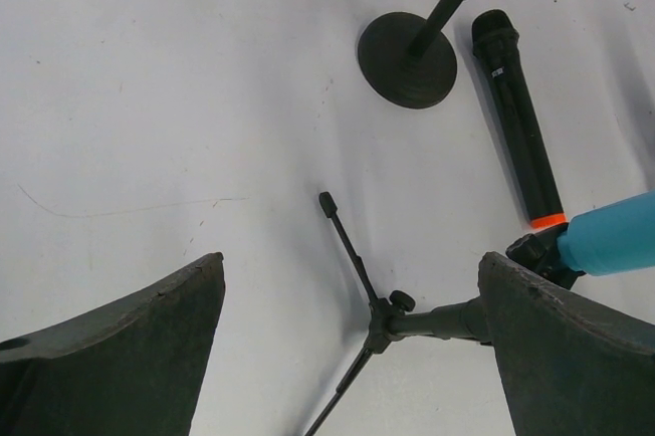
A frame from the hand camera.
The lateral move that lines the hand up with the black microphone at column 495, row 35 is 15.0 cm to the right.
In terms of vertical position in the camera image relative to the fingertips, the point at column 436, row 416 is further down.
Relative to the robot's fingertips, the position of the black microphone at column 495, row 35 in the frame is higher.
